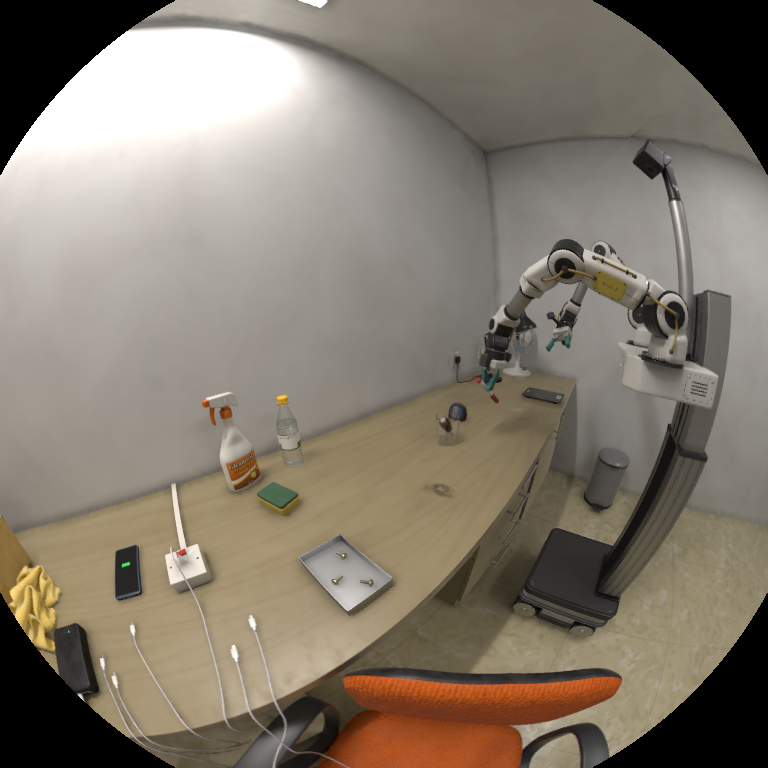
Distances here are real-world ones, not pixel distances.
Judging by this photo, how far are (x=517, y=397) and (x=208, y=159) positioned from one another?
5.304 ft

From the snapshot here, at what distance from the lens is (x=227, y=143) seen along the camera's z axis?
18.18 inches

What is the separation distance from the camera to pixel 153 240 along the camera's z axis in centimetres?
42.9

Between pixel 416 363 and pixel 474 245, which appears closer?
pixel 416 363

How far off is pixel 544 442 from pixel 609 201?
5.587 ft

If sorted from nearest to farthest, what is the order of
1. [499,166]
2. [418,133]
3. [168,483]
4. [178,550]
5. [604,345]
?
1. [178,550]
2. [168,483]
3. [418,133]
4. [604,345]
5. [499,166]

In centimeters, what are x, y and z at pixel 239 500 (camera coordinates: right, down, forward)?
(-37.6, 30.3, 56.7)

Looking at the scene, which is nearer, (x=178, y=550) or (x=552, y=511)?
(x=178, y=550)

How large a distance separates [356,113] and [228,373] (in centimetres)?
120.2

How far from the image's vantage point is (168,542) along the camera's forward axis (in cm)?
37.9

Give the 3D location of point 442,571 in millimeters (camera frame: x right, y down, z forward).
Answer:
(106, 338, 384)

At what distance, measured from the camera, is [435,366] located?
54.40 inches

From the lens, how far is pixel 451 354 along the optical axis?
1470 millimetres

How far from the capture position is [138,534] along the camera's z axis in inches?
14.40

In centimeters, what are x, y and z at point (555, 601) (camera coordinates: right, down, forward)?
(64.4, 81.7, 59.4)

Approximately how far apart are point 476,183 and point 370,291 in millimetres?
1376

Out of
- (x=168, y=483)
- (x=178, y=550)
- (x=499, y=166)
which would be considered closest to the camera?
(x=178, y=550)

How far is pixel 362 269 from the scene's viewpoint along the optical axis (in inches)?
36.96

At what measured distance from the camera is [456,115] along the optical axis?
103.7 centimetres

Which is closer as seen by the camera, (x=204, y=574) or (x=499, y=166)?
(x=204, y=574)

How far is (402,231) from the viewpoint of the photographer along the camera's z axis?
1.041 m

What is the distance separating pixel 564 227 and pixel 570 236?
0.078m

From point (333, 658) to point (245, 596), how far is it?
0.631 feet
